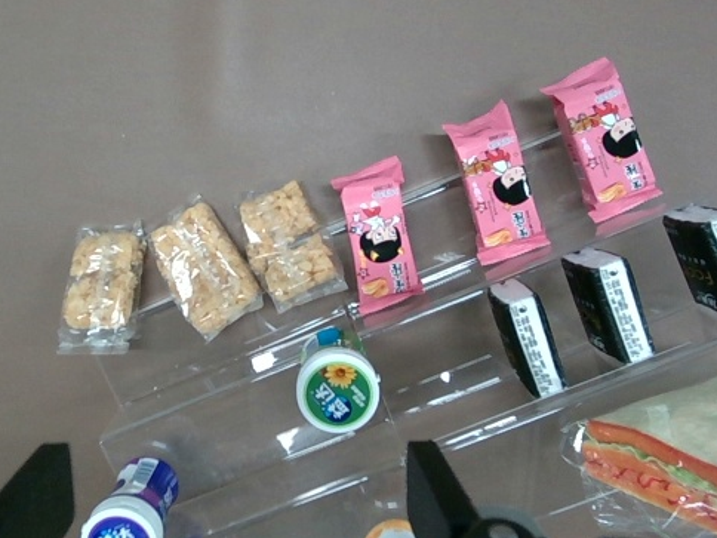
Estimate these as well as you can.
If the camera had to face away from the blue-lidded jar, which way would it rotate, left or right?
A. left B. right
B. right
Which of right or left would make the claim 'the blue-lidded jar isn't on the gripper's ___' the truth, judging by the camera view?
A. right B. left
A. right
